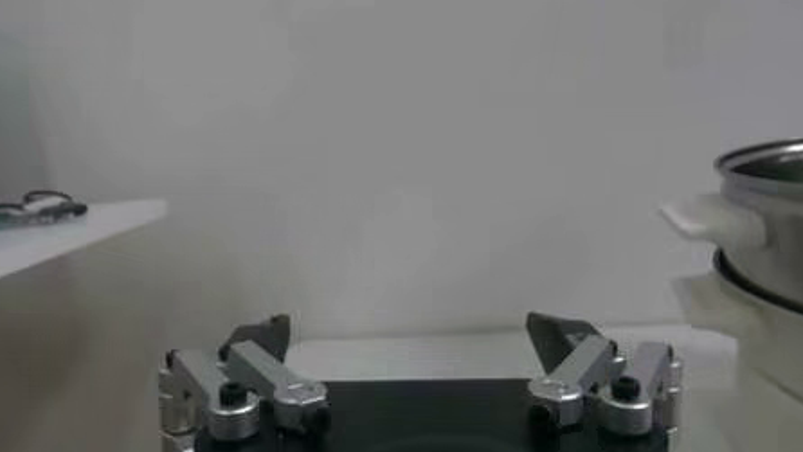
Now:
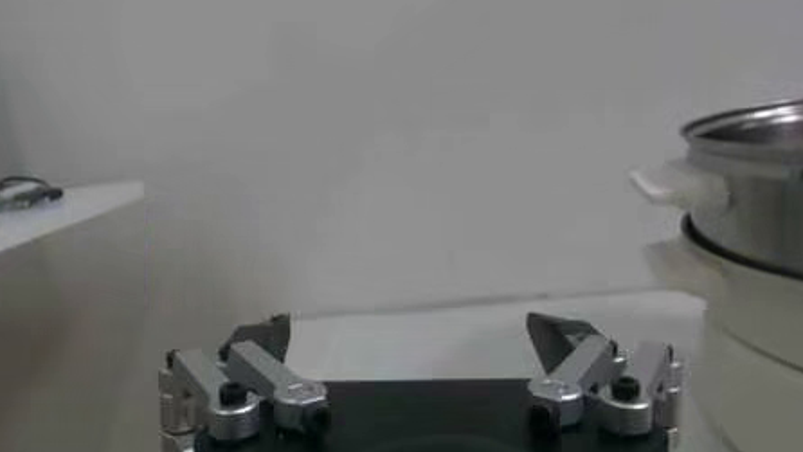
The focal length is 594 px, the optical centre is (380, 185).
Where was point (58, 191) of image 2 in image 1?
[82, 207]
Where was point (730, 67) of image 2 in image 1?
[762, 95]
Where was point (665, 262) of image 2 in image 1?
[695, 297]
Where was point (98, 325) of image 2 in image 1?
[116, 338]
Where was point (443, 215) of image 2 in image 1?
[465, 238]
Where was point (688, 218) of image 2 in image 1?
[721, 254]
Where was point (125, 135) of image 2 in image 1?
[148, 151]
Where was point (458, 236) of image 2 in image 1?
[479, 261]
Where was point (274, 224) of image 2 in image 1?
[294, 243]
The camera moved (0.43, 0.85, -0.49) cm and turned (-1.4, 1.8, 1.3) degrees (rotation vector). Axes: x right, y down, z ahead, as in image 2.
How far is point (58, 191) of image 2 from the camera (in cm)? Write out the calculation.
Match in image 1: (82, 207)
Lens distortion: small
Without the rotation = (82, 207) rotated by (1.4, -1.8, -1.3) degrees = (59, 200)
Disparity in y = 200 - 191 = 9 px, too small to triangulate
Depth by eye: about 60.8 cm
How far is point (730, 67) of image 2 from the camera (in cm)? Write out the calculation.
Match in image 1: (762, 95)
Lens distortion: small
Without the rotation = (762, 95) rotated by (1.4, -1.8, -1.3) degrees = (735, 74)
Disparity in y = 74 - 67 = 7 px, too small to triangulate
Depth by eye: about 64.4 cm
